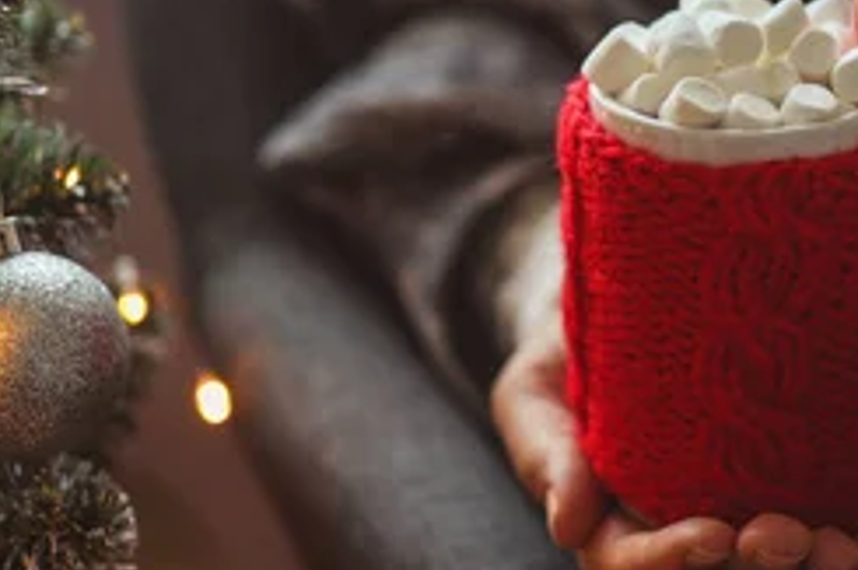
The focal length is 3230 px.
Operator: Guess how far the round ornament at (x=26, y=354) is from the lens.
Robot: 31.2 inches
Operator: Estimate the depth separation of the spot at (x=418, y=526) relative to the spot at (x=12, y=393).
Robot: 6.0 inches
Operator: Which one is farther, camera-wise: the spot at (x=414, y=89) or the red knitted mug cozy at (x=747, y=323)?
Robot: The spot at (x=414, y=89)
